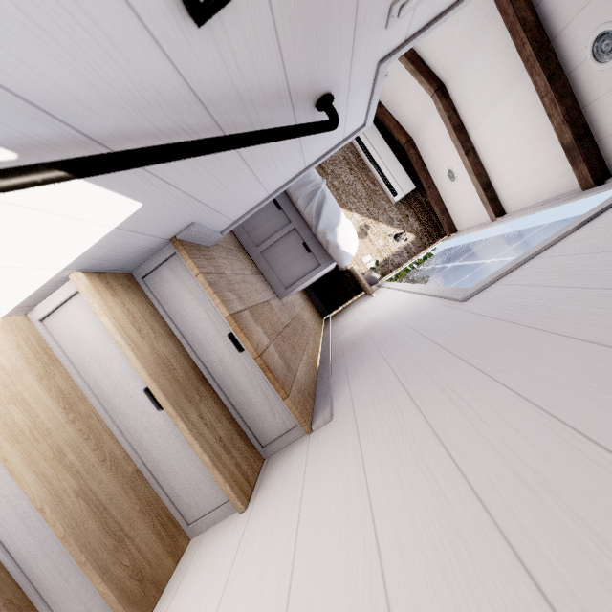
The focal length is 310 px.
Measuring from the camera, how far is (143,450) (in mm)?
1104

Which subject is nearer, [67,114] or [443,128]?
[67,114]

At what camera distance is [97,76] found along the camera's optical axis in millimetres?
518

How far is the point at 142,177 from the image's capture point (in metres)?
0.82

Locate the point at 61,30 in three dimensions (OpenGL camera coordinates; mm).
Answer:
(-346, 391, -433)

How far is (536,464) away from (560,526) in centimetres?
12

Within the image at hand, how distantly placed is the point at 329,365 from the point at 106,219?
4.93ft

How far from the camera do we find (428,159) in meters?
3.96

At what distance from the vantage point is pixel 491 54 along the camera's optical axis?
2.29 metres

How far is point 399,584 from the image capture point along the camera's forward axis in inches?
20.5

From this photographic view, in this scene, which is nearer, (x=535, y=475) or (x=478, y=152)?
(x=535, y=475)

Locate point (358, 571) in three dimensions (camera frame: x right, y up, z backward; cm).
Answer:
(10, -51, -59)

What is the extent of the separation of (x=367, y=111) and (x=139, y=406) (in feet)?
4.94

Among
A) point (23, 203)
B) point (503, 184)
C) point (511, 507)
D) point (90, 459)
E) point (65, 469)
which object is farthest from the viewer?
point (503, 184)

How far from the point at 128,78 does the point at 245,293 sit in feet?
3.81

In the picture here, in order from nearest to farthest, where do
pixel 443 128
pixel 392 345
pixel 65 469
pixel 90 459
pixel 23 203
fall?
pixel 23 203 < pixel 65 469 < pixel 90 459 < pixel 392 345 < pixel 443 128

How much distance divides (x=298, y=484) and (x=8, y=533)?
2.74 feet

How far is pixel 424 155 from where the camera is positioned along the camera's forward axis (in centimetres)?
403

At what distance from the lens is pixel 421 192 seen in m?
4.40

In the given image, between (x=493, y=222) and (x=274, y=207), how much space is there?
2.19 meters

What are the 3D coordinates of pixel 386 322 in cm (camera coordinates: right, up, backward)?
(58, -12, -218)

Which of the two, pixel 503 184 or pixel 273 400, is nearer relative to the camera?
pixel 273 400

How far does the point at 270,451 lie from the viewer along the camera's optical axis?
1345 mm
